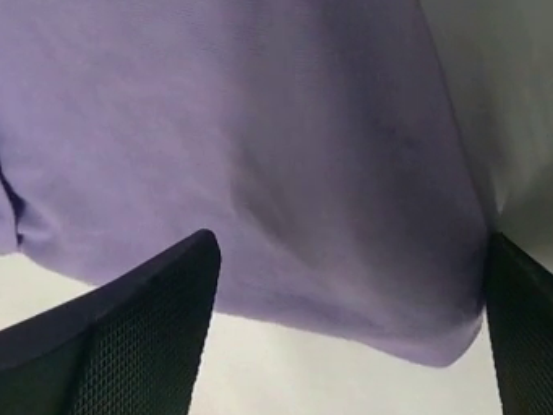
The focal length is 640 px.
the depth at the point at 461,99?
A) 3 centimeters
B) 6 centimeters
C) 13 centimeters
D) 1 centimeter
C

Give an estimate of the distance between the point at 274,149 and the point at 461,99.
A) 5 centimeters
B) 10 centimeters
A

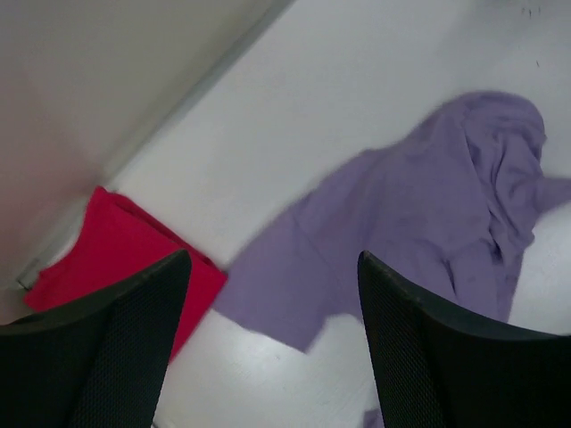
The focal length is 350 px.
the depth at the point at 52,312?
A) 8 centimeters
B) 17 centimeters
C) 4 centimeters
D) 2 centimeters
A

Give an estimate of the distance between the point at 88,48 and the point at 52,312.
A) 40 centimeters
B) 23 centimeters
A

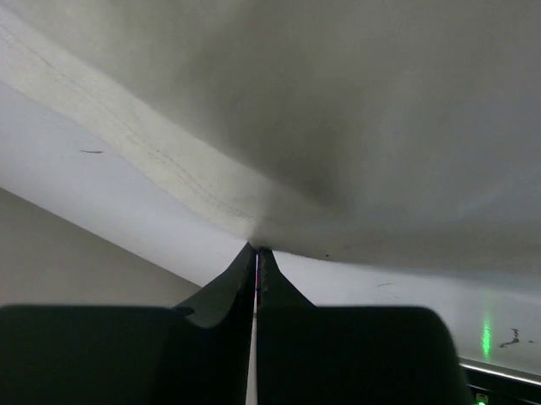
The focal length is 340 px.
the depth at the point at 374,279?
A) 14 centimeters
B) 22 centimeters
A

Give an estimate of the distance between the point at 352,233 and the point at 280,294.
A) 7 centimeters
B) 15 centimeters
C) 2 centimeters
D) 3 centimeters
D

